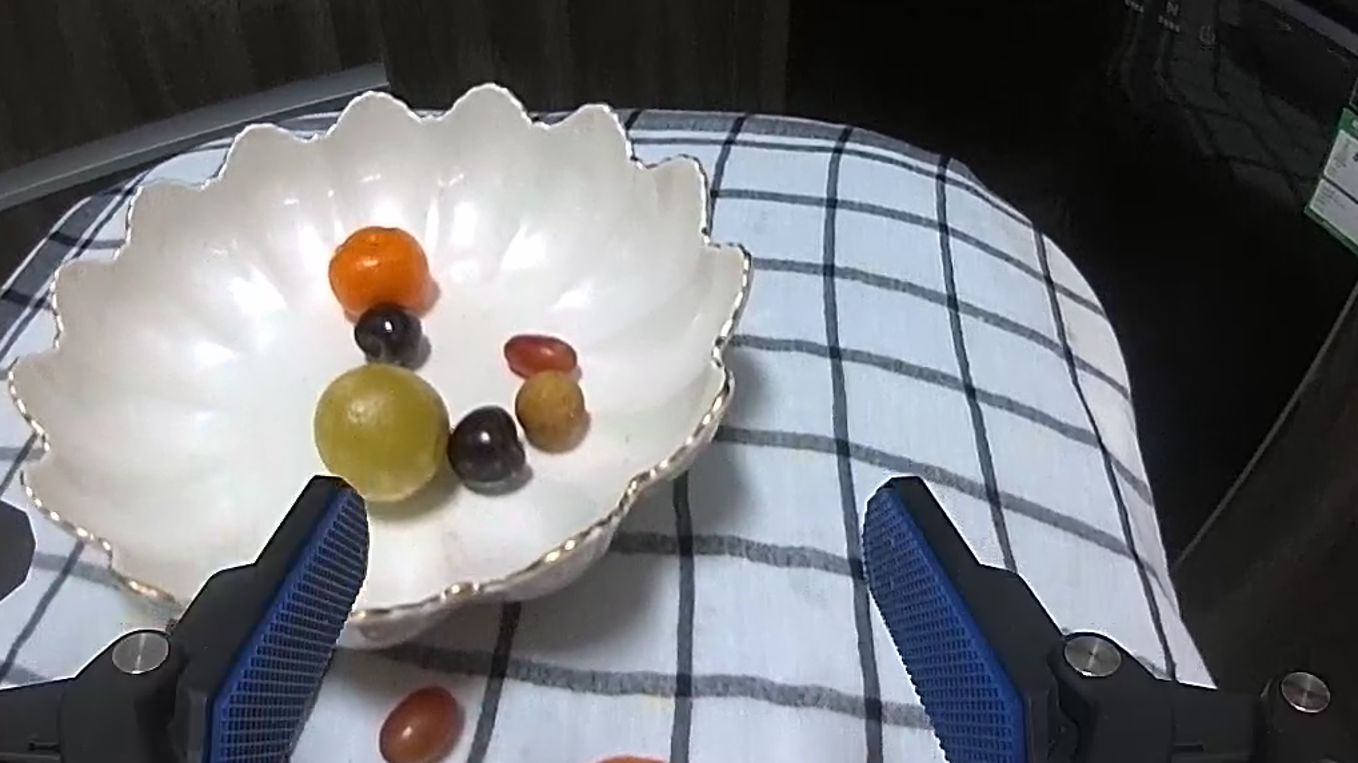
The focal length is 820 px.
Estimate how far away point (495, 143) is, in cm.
39.2
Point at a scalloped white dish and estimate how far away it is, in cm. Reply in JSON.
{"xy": [199, 344], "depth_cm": 33.9}
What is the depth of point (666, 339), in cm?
30.9
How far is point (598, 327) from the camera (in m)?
0.344
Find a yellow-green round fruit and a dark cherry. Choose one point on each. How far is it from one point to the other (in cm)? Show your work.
Yellow-green round fruit: pixel (376, 416), depth ≈ 25.9 cm
Dark cherry: pixel (487, 452), depth ≈ 27.7 cm
Difference across the image ≈ 3.7 cm
Depth difference = 27.7 - 25.9 = 1.8 cm
Straight-line distance = sqrt(difference across the image^2 + depth difference^2) = sqrt(3.7^2 + 1.8^2) = 4.1 cm
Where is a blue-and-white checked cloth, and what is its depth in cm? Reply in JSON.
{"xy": [918, 332], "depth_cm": 34.0}
